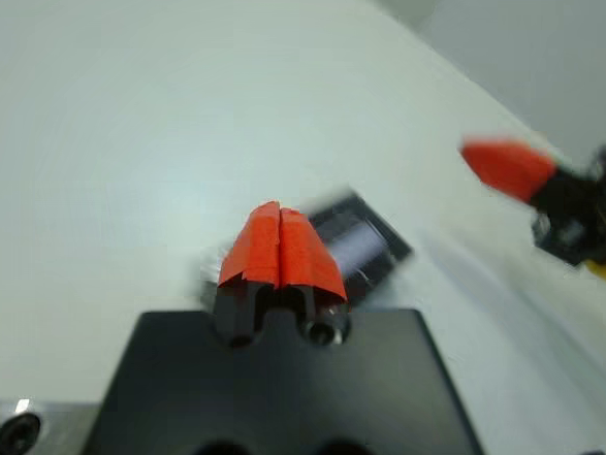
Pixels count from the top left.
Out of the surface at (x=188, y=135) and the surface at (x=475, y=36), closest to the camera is the surface at (x=188, y=135).
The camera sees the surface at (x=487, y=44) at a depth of 606 mm.
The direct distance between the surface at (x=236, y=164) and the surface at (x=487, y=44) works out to 613 mm.
